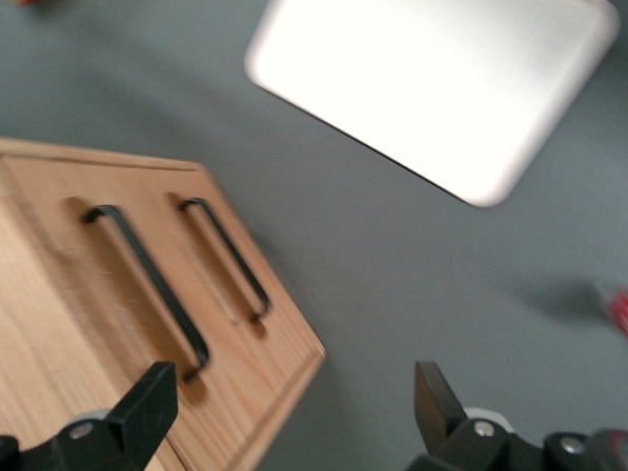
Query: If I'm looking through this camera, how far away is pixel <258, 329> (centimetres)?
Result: Around 48.5 centimetres.
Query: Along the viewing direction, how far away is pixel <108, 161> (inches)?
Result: Around 16.7 inches.
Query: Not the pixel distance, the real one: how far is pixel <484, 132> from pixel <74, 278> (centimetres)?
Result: Around 46.5 centimetres.
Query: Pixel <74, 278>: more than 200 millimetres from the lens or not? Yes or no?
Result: Yes.
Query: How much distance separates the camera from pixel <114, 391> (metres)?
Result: Around 0.277 metres.
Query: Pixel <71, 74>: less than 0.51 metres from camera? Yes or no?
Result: No.
